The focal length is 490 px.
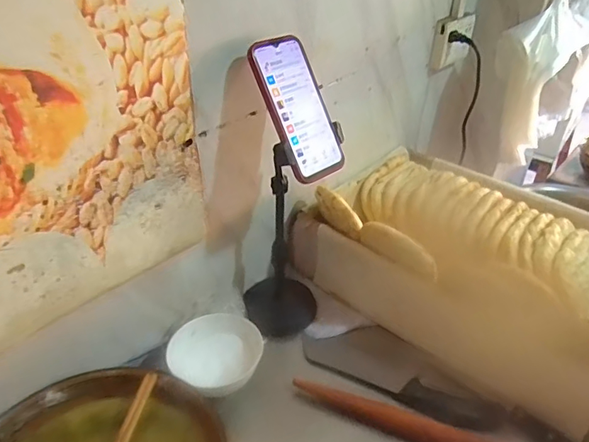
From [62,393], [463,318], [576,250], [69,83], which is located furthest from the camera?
[576,250]

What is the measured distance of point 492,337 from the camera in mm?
613

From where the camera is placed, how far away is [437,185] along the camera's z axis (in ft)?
2.748

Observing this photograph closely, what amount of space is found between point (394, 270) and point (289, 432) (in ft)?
0.822

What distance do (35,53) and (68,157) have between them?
92mm

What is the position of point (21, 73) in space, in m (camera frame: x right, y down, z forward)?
(-0.214, -0.116, 0.392)

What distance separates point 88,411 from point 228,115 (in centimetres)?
37.9

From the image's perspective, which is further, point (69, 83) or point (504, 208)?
point (504, 208)

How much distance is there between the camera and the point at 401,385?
637 mm

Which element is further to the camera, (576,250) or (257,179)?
(576,250)

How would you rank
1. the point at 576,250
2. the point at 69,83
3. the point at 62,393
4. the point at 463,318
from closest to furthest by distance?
the point at 69,83
the point at 62,393
the point at 463,318
the point at 576,250

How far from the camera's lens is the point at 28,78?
0.397 metres

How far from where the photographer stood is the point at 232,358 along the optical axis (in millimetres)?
657

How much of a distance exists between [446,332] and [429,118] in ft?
1.675

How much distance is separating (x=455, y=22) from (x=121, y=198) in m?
0.723

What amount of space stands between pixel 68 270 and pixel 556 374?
55.4 cm

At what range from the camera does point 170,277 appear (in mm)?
648

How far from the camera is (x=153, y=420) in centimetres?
53.9

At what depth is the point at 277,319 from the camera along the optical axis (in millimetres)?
716

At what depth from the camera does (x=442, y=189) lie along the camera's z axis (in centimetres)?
82.8

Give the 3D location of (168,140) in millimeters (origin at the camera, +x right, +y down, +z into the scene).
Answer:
(-135, -86, 535)

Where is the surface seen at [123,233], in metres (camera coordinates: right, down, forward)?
(-0.189, 0.014, 0.550)

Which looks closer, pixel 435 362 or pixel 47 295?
pixel 47 295
